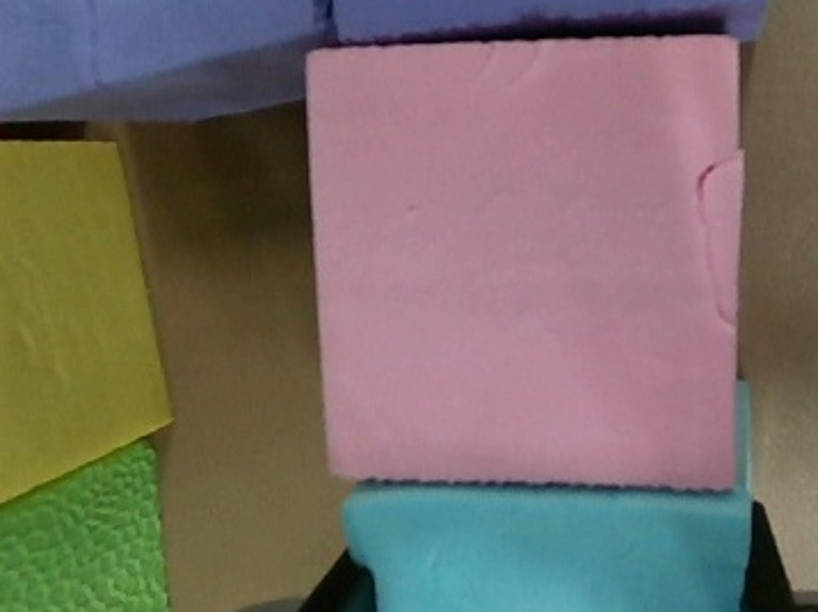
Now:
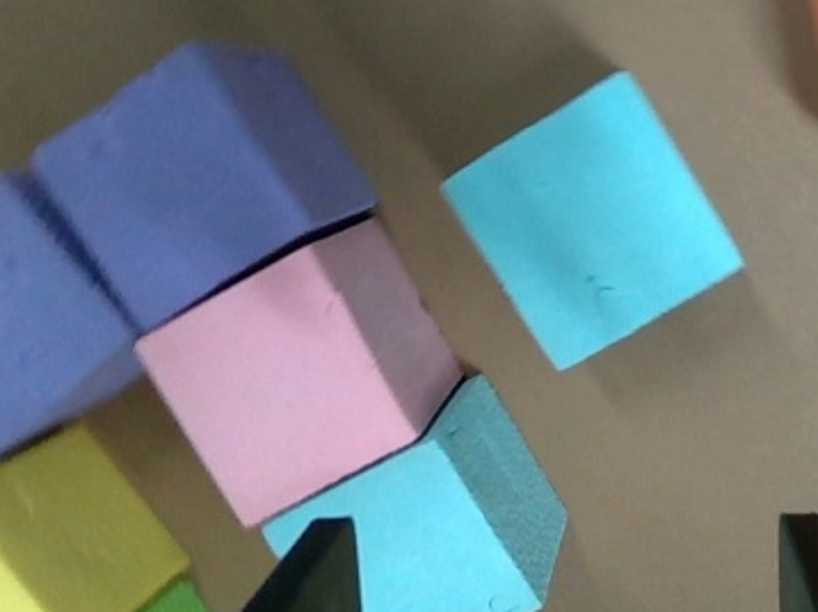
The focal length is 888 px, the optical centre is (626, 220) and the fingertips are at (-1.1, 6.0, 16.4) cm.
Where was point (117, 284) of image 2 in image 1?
out of view
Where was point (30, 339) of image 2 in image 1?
out of view
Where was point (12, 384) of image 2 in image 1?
[53, 11]
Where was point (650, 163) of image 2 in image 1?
out of view
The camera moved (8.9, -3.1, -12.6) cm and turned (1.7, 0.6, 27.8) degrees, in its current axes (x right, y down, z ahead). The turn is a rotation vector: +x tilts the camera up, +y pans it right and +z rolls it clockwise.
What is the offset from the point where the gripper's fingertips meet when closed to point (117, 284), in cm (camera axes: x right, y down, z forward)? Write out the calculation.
Match in image 1: out of view, so can't triangulate
Estimated depth ≈ 24.7 cm
Right of the camera = (x - centre x) × depth / focal length = (117 - 626) × 24.7 / 888 = -14.2 cm
Down from the camera = (y - centre y) × depth / focal length = (284 - 220) × 24.7 / 888 = 1.8 cm
Offset = (right, down, depth) - fingertips = (-14.2, 1.8, 24.7) - (-1.1, 6.0, 16.4) = (-13.1, -4.2, 8.3) cm
Is that point where the fingertips would close? no
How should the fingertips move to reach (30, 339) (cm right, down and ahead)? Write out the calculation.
Match in image 1: out of view, so can't triangulate
Estimated depth ≈ 24.9 cm
Right of the camera ≈ -16.9 cm
Down from the camera ≈ 3.4 cm
Offset = (right, down, depth) - fingertips = (-16.9, 3.4, 24.9) - (-1.1, 6.0, 16.4) = (-15.8, -2.6, 8.5) cm
Is that point where the fingertips would close? no
